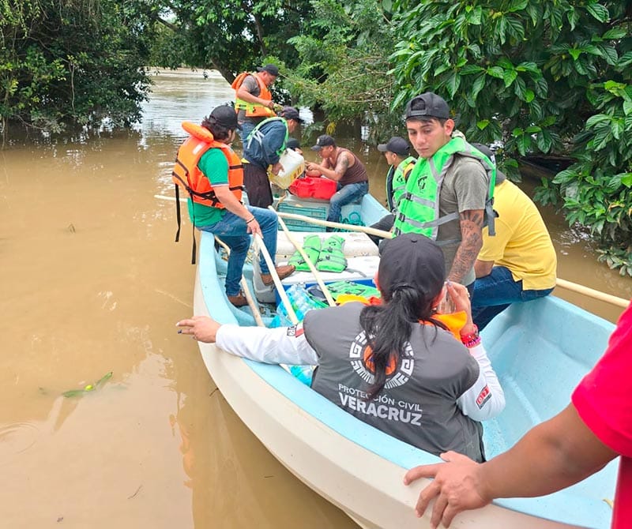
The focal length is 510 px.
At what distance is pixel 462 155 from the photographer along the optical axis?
2.34 metres

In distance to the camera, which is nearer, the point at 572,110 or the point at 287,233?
the point at 287,233

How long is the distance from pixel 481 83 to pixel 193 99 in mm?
17257

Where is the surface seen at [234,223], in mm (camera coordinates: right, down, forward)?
(-565, -281, 3492)

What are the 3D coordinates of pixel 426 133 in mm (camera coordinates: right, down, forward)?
(531, -625, 2416)

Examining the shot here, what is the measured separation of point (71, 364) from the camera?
3.53m

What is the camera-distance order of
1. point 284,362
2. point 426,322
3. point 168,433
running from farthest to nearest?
point 168,433 > point 284,362 > point 426,322

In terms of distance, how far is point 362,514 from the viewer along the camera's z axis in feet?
5.88

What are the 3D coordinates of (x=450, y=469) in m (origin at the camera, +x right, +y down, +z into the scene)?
(0.33, 0.50, 1.23)

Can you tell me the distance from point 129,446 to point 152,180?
20.6 ft

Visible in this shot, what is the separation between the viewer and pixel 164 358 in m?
3.68

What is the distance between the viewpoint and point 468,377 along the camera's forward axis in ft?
4.96

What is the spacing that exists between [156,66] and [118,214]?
8.17 m

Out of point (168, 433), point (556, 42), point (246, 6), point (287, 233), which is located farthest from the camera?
point (246, 6)

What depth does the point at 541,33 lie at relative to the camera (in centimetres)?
491

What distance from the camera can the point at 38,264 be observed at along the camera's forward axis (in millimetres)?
5062

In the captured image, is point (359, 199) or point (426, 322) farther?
point (359, 199)

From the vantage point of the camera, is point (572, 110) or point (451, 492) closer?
point (451, 492)

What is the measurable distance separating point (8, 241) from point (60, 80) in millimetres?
5367

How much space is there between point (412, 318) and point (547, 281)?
5.06 ft

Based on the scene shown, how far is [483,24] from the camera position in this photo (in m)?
4.74

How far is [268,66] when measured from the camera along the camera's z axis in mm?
6133

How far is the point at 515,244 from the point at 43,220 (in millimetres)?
5772
